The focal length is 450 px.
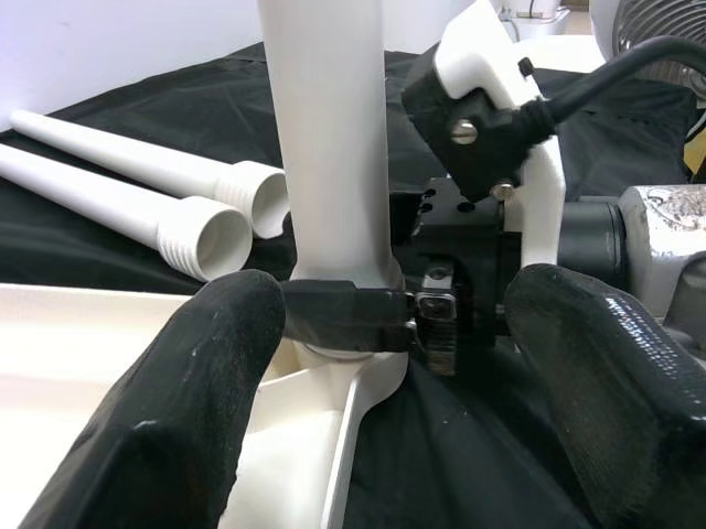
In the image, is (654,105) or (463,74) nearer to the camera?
(463,74)

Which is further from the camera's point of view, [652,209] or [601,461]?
[652,209]

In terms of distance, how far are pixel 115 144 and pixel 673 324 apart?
1.268 feet

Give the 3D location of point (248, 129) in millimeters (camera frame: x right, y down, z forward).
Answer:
(-105, -128, 426)

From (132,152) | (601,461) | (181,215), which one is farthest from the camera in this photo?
(132,152)

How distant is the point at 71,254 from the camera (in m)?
0.270

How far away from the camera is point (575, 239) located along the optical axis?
0.480 ft

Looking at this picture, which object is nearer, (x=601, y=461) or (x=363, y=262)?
(x=601, y=461)

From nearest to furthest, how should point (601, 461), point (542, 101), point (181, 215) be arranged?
1. point (601, 461)
2. point (542, 101)
3. point (181, 215)

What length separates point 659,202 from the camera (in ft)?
0.446

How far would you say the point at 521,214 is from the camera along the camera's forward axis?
5.18 inches

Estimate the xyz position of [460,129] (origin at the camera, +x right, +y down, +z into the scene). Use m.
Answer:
(0.026, -0.034, 0.114)

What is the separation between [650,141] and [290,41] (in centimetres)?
37.6

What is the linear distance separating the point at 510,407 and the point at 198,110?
0.416 m

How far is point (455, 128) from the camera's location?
11.5 cm

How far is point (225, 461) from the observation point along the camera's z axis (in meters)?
0.068

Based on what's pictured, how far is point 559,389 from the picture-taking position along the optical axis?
8.0cm

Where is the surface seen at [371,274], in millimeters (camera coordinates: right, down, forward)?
(5, 4, 161)

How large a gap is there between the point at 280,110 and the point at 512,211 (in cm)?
7.8

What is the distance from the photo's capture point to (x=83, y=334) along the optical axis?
21.7cm

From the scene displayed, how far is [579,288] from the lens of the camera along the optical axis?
0.249 ft

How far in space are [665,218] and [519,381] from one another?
0.324 feet

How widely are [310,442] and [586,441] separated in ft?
0.404
